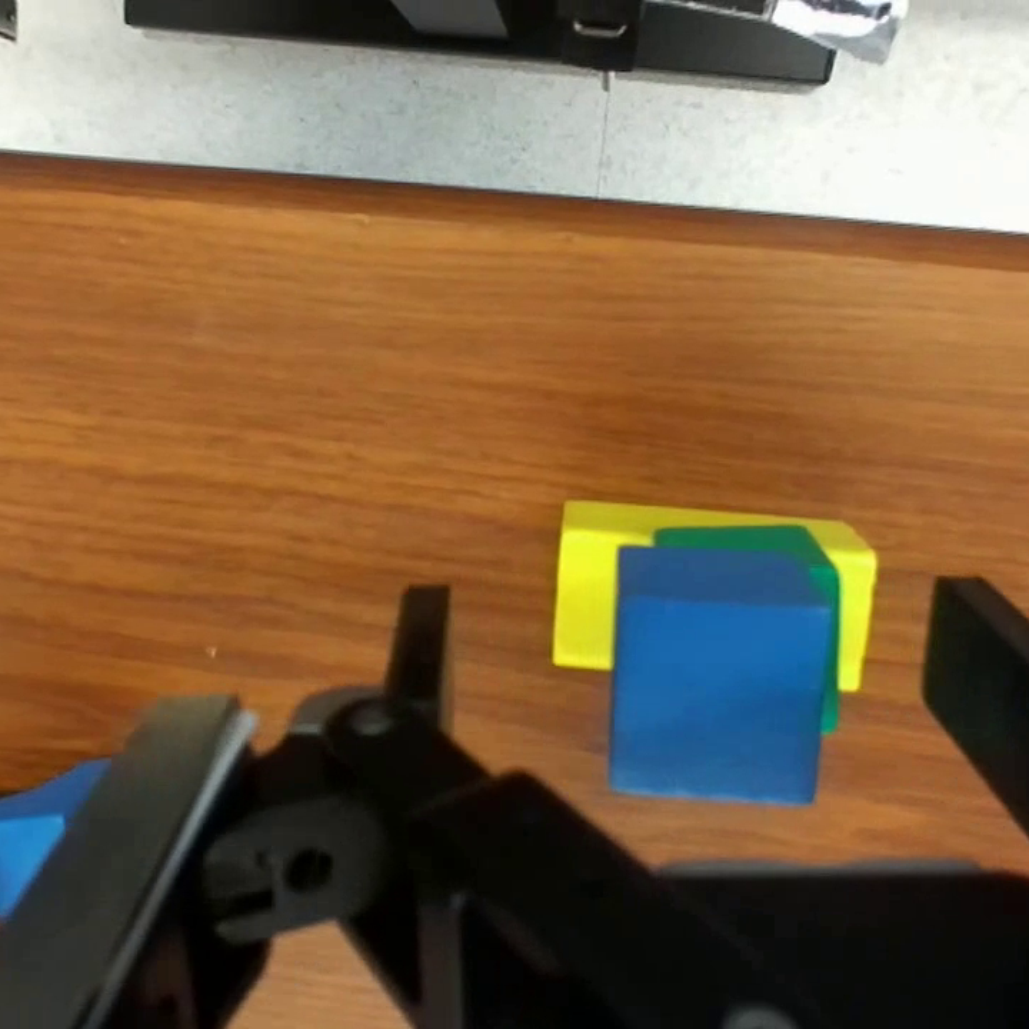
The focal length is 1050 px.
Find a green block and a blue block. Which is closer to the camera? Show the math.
Green block: pixel (786, 540), depth ≈ 19.9 cm
Blue block: pixel (723, 633), depth ≈ 16.2 cm
Depths: 16.2 < 19.9
Answer: blue block
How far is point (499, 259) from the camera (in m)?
0.225
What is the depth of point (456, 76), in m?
0.919
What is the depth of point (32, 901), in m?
0.089
